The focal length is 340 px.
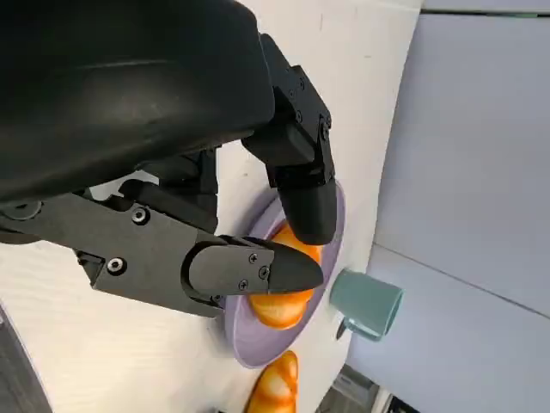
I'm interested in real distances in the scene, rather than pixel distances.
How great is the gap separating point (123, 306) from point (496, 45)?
0.519 meters

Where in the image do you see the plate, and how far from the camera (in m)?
[245, 330], 0.342 m

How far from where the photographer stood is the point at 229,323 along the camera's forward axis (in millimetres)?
271

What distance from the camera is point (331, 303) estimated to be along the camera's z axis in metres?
0.574

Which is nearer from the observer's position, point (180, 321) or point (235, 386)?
point (180, 321)

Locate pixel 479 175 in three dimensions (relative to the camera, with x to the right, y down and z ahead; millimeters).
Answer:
(302, -50, 510)

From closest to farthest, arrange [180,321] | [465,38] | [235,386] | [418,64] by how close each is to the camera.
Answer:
[180,321] → [235,386] → [465,38] → [418,64]

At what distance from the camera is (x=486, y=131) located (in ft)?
1.574

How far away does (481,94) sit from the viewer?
0.466 metres

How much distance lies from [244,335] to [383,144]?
0.372 metres

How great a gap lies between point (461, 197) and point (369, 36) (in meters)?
0.307

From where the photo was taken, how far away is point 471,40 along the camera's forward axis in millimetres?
450

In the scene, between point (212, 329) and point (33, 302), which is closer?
point (33, 302)

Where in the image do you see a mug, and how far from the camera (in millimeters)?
(365,301), 530 millimeters

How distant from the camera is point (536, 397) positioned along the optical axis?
1.919ft

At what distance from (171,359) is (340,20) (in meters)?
0.331

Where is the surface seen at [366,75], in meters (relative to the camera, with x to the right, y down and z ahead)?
(0.103, -0.158, 0.402)

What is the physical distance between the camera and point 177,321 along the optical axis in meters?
0.259

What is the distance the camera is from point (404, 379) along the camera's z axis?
783mm
